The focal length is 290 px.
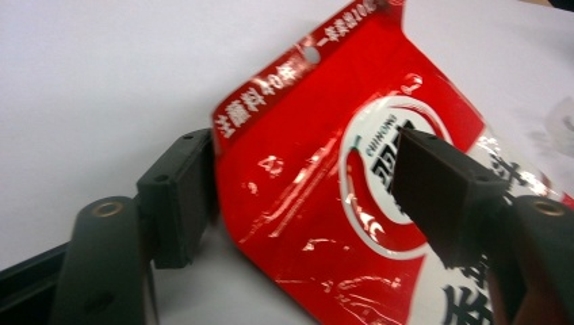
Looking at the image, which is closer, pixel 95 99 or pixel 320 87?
pixel 95 99

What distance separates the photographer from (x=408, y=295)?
0.110m

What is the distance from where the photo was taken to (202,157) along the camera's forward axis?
82 millimetres

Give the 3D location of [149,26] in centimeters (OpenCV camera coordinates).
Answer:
(-6.1, -6.0, 12.9)

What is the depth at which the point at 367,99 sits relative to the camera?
14.1cm

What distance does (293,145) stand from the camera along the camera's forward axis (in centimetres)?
11.0

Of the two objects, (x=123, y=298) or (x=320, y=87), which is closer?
(x=123, y=298)

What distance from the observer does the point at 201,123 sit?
11.7cm

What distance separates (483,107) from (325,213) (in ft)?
0.558

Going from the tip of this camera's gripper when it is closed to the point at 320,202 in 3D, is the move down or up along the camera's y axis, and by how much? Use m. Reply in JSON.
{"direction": "down", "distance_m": 0.019}

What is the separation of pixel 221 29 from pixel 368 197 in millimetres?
107

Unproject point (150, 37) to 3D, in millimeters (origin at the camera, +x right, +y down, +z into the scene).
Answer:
(-59, -54, 126)

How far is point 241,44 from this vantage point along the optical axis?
14.5 centimetres

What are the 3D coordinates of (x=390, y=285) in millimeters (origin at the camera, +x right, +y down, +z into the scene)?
(39, 46, 110)

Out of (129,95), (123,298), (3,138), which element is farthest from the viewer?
(129,95)

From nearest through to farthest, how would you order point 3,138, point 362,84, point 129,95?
point 3,138 → point 129,95 → point 362,84

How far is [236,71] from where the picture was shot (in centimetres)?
13.6

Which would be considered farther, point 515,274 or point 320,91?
point 320,91

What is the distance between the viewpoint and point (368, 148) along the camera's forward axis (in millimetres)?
133

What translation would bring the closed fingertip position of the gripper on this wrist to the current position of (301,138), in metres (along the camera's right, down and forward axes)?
(0.001, -0.005, 0.005)

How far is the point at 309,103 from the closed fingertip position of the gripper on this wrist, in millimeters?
23

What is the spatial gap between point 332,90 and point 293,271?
7.7cm

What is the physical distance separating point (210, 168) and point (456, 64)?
0.217 metres

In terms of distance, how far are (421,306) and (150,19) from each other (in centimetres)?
16.3

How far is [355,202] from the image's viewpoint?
118mm

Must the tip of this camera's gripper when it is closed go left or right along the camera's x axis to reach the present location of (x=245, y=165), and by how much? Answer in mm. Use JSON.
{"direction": "left", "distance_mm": 18}

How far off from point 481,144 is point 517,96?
0.117m
